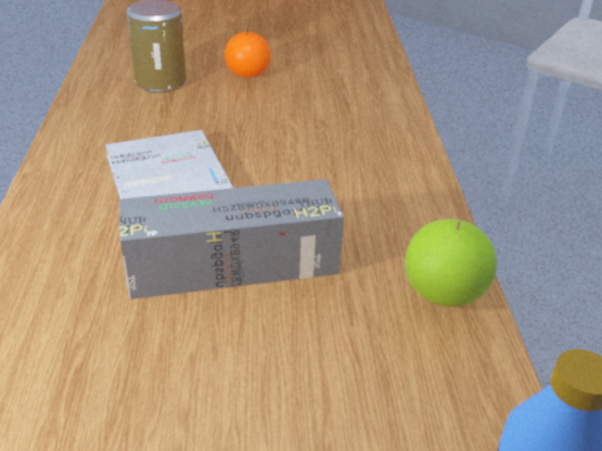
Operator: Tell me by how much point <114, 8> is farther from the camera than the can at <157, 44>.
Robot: around 12.1 inches
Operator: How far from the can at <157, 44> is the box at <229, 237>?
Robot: around 16.7 inches
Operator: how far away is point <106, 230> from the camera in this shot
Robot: around 29.4 inches
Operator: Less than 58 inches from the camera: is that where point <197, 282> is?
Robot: yep
